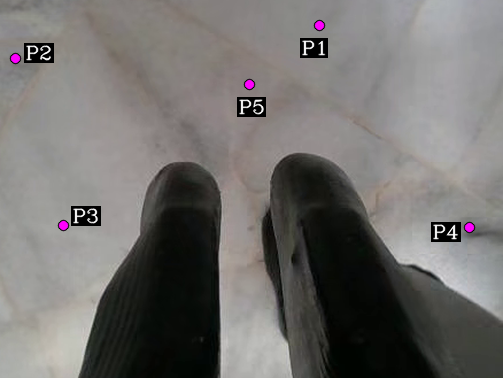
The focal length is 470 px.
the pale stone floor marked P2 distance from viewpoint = 25 inches.
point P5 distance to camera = 25 inches.
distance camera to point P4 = 26 inches.
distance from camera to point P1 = 25 inches.
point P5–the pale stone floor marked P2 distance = 13 inches.
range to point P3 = 26 inches.
